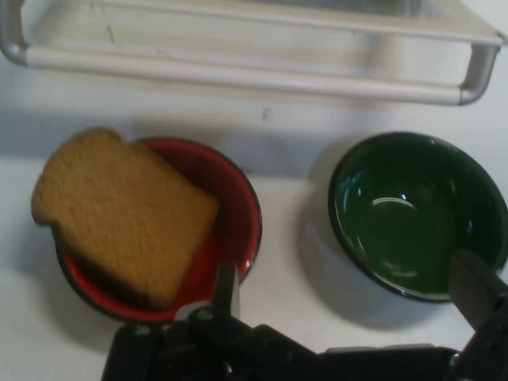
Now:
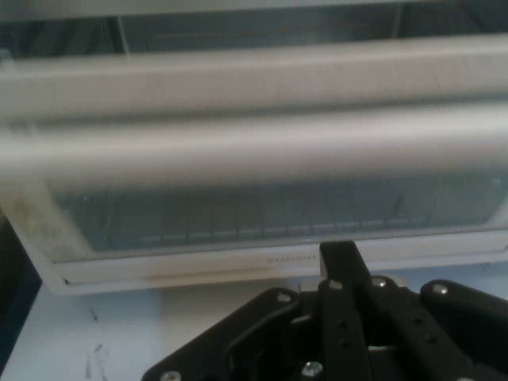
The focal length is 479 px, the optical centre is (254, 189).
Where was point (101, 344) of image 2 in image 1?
out of view
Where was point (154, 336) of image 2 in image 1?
out of view
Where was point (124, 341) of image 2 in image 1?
out of view
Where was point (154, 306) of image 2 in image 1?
out of view
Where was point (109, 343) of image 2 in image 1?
out of view
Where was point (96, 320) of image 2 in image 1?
out of view
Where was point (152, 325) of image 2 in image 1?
out of view
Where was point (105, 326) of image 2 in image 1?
out of view
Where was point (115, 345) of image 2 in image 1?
out of view
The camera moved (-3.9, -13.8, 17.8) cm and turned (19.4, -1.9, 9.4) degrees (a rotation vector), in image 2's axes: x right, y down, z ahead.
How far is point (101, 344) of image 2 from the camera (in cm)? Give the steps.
Match in image 1: out of view, so can't triangulate
Depth: about 42.0 cm
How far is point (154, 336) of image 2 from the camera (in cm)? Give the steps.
Match in image 1: out of view, so can't triangulate
Depth: about 42.6 cm
